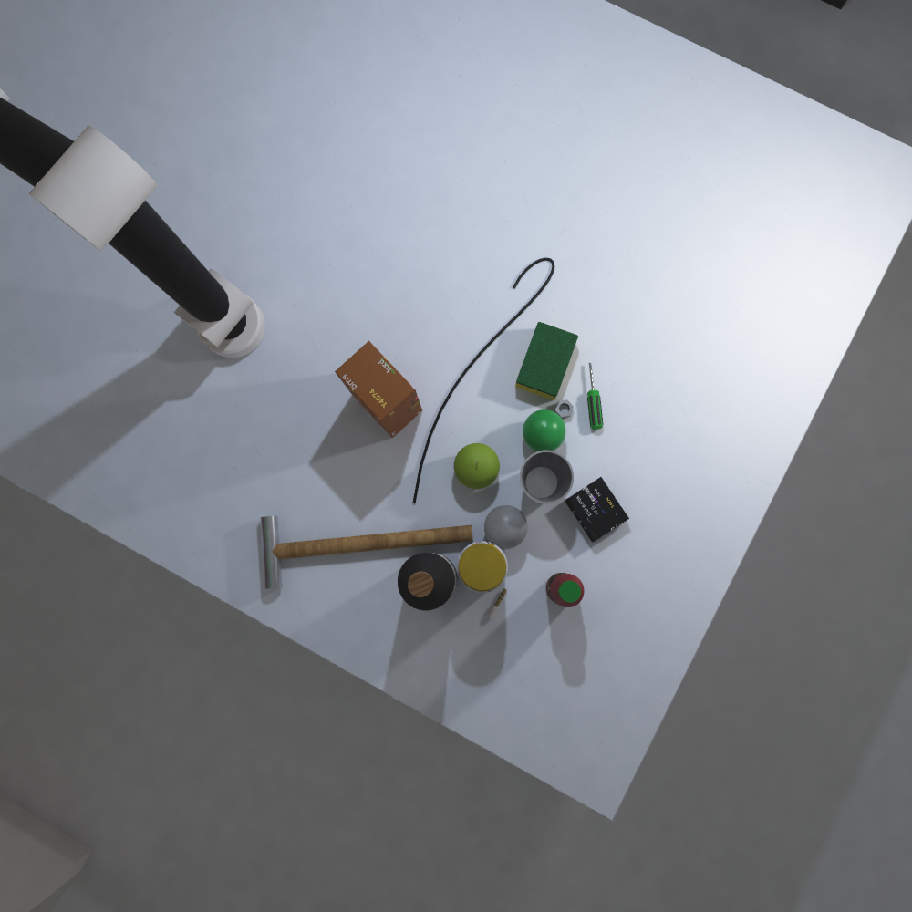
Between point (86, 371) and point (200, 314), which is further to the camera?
point (86, 371)

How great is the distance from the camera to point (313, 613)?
125.6 cm

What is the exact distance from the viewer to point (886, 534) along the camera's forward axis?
2076 mm

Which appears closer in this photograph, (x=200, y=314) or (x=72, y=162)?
(x=72, y=162)

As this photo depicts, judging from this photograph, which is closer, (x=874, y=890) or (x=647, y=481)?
(x=647, y=481)

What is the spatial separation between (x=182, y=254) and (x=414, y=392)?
1.158 ft

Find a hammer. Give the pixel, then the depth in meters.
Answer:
(346,544), 1.243 meters

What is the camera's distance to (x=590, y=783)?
3.991 ft

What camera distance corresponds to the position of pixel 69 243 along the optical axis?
133.9 cm

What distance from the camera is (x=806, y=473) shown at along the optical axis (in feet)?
6.89

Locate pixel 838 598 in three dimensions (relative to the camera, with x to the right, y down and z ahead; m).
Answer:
(0.972, 0.363, 2.059)

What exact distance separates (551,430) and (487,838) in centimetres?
126.4

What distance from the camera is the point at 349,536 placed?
1.26m

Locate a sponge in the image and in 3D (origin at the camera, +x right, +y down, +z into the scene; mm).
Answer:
(546, 360), at (141, -148, 1259)

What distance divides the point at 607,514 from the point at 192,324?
0.68 meters

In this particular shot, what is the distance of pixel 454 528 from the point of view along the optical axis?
1247 millimetres

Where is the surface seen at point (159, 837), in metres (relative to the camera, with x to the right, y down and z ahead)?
(-0.741, 0.952, 2.022)

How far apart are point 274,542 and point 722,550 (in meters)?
0.69

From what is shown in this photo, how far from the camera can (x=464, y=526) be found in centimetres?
124.8
